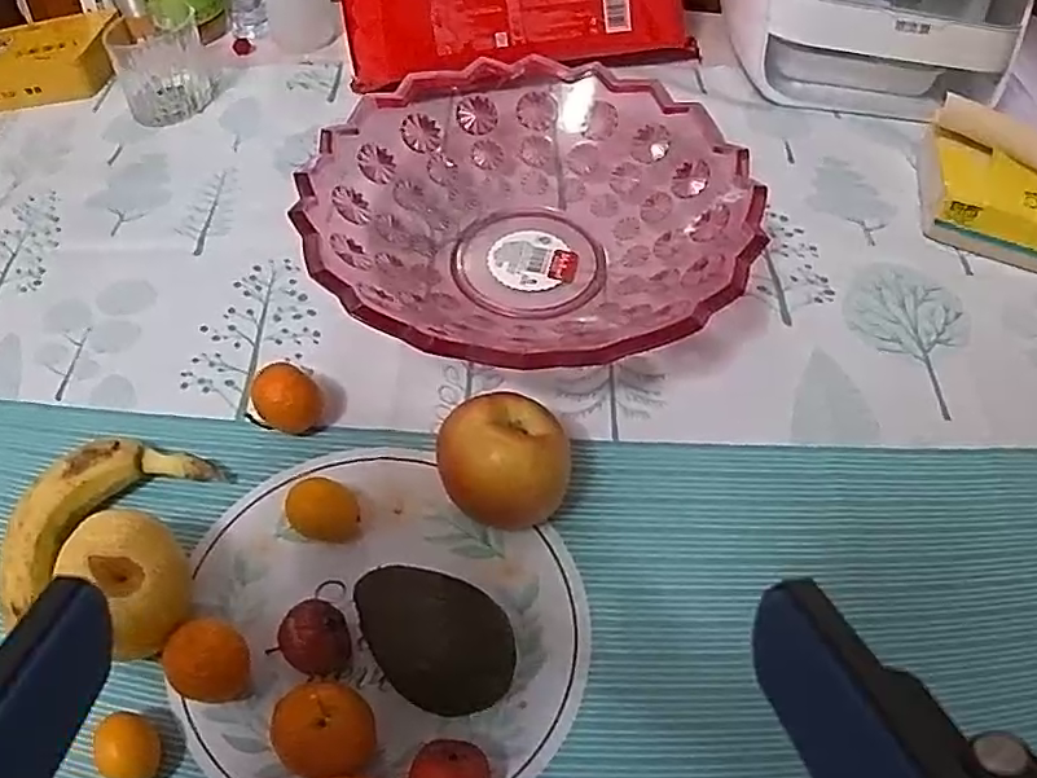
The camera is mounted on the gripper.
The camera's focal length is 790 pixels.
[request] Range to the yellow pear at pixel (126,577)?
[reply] 13.2 in
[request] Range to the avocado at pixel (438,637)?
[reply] 12.1 in
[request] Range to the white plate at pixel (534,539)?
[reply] 15.1 in
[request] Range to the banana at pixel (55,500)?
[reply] 15.1 in
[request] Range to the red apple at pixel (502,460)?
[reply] 13.8 in
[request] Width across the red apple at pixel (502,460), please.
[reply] 2.5 in
